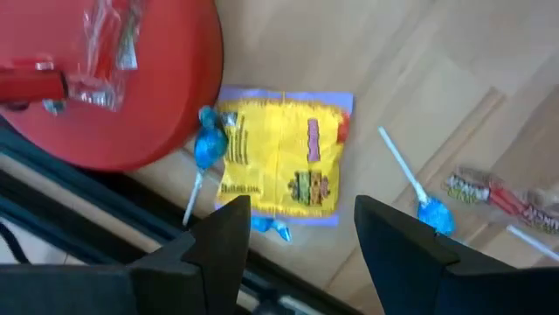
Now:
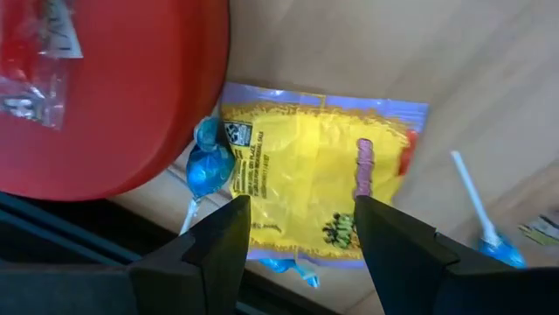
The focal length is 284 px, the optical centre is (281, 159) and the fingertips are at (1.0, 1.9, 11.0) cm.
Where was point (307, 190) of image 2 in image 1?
[275, 156]
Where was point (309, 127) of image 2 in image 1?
[275, 112]
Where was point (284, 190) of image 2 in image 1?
[259, 157]
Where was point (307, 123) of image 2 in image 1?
[273, 109]
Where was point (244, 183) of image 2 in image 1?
[232, 152]
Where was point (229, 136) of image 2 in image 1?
[222, 121]
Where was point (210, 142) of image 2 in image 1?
[210, 123]
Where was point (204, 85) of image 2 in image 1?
[206, 84]
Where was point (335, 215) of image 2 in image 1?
[296, 174]
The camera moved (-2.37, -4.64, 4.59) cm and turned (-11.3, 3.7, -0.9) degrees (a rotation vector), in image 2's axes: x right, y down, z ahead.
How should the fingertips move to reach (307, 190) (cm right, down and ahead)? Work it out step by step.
In image 1: (275, 156)
Lens distortion: small
Without the rotation = (275, 156) rotated by (11.3, -3.7, 0.9) degrees = (257, 99)
Parallax in y = 99 - 190 = -91 px
Pixels from centre = 99 - 159 = -60 px
Depth = (focal length * move down - pixels from centre * move ahead) / parallax = (284 * (-4.64) - (-60) * 4.59) / (-91) = (-1317.76 - (-275.4)) / (-91) = -1042.36 / (-91) = 11.5 cm
Right of the camera = (x - centre x) * depth / focal length = (307 - 281) * 11.5 / 284 = 1.1 cm
Down from the camera = (y - centre y) * depth / focal length = (190 - 159) * 11.5 / 284 = 1.3 cm
From the fingertips = (right, down, depth) - fingertips = (1.1, 1.3, 11.5) - (1.0, 1.9, 11.0) = (0.1, -0.6, 0.5) cm
Would the fingertips close on that exact spot? maybe
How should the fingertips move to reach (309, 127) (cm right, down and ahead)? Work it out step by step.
In image 1: (275, 112)
Lens distortion: small
Without the rotation = (275, 112) rotated by (11.3, -3.7, 0.9) degrees = (257, 51)
Parallax in y = 51 - 127 = -76 px
Pixels from centre = 51 - 159 = -108 px
Depth = (focal length * move down - pixels from centre * move ahead) / parallax = (284 * (-4.64) - (-108) * 4.59) / (-76) = (-1317.76 - (-495.72)) / (-76) = -822.04 / (-76) = 10.8 cm
Right of the camera = (x - centre x) * depth / focal length = (309 - 281) * 10.8 / 284 = 1.1 cm
Down from the camera = (y - centre y) * depth / focal length = (127 - 159) * 10.8 / 284 = -1.2 cm
From the fingertips = (right, down, depth) - fingertips = (1.1, -1.2, 10.8) - (1.0, 1.9, 11.0) = (0.1, -3.1, -0.2) cm
Would the fingertips close on that exact spot? no
